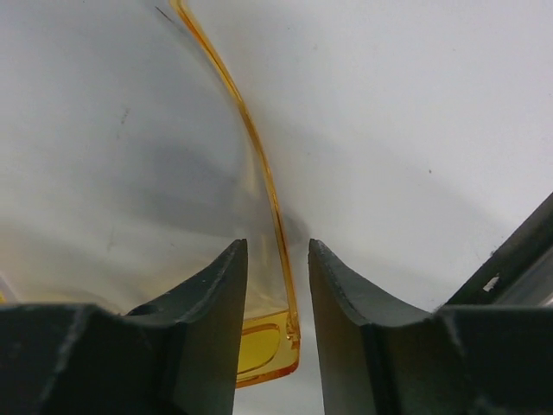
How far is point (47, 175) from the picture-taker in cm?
14.5

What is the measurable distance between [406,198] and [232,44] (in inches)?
3.76

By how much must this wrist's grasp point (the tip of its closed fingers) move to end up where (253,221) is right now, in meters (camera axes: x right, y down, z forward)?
(-0.011, -0.011, 0.005)

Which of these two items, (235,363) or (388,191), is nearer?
(235,363)

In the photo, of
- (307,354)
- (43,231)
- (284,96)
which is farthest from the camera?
(307,354)

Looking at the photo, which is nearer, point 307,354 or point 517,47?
point 517,47

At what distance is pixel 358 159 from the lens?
141 millimetres

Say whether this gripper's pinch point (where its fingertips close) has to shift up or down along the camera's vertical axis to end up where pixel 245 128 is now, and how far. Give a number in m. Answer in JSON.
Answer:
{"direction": "up", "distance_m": 0.049}

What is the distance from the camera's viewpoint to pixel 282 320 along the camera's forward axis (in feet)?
0.58

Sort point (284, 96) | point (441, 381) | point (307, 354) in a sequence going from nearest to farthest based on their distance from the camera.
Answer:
point (441, 381) < point (284, 96) < point (307, 354)

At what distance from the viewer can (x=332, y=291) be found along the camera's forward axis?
0.09m

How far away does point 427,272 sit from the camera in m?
0.17

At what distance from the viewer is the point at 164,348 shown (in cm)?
5.0

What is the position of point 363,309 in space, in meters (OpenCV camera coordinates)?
(0.018, 0.022, 0.075)

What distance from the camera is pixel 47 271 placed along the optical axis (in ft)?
0.55

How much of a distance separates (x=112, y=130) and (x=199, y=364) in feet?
0.35

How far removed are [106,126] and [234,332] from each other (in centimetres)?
9.5

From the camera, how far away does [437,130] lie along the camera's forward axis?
0.14 meters

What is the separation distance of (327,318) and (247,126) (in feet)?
0.26

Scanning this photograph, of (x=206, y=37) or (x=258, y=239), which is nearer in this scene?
(x=206, y=37)

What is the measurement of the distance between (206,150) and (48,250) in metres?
0.10

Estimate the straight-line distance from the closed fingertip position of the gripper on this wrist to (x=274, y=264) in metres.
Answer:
0.02

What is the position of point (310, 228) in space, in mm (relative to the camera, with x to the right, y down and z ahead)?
(14, 9, 156)

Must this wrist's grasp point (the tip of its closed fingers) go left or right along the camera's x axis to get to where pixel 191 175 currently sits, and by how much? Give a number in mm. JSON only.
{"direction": "left", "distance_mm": 37}

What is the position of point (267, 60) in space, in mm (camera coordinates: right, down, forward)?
(-5, -55, 125)

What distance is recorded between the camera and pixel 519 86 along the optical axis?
12.8cm
